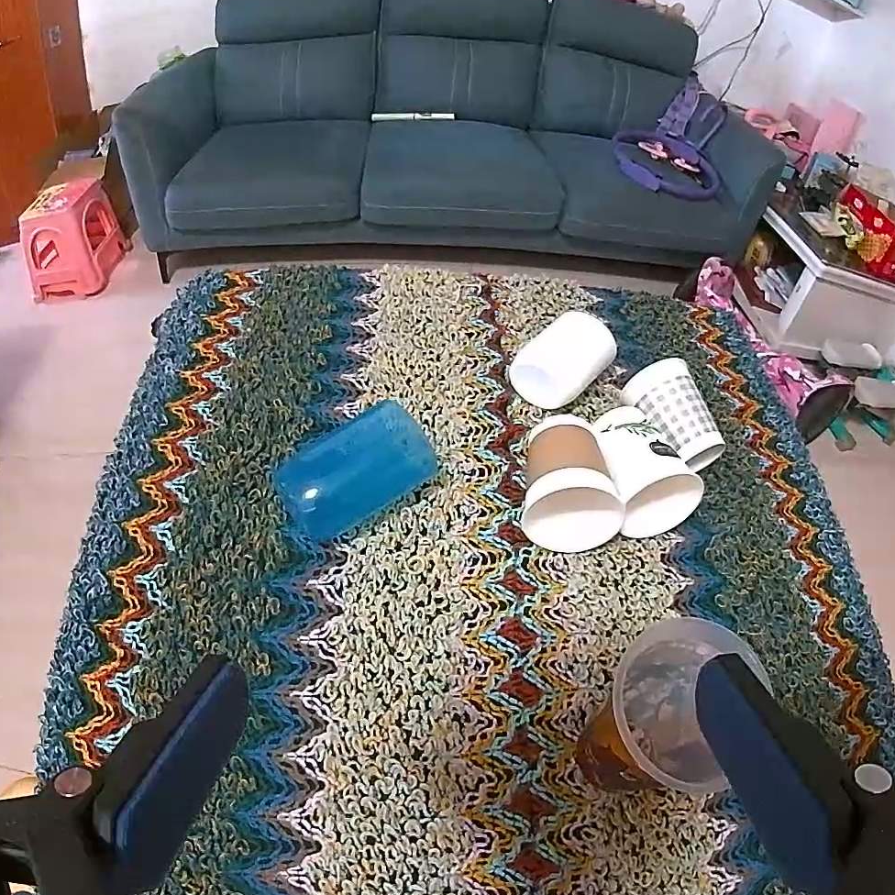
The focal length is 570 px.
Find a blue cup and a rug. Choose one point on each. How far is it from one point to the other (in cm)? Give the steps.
Blue cup: at (356, 469), depth ≈ 36.2 cm
Rug: at (429, 624), depth ≈ 36.1 cm
Offset across the image ≈ 11.1 cm
Depth offset = 36.2 - 36.1 = 0.1 cm
Total distance = √(offset across the image² + depth offset²) = √(11.1² + 0.1²) = 11.1 cm
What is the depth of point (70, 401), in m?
1.225
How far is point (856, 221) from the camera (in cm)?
136.0
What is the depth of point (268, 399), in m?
0.451
